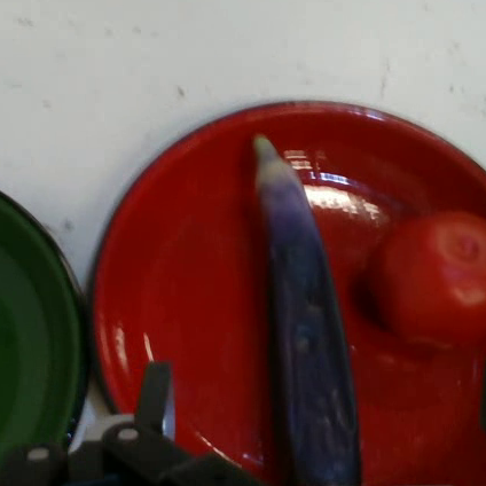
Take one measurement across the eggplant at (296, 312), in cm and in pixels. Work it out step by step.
True span ~ 3.6 cm
Opposite edges: (270, 314), (338, 309)
Apparent span = sqrt((338 - 270)**2 + (314 - 309)**2) = 68 px
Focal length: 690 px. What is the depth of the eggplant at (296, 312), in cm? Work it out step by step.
Distance = focal length * true span / apparent span = 690 * 3.6 / 68 = 36.5 cm
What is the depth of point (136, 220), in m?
0.372
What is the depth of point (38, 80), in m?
0.436
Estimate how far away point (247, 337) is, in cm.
38.0
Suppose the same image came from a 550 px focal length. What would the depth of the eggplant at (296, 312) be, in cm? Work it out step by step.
Distance = focal length * true span / apparent span = 550 * 3.6 / 68 = 29.1 cm
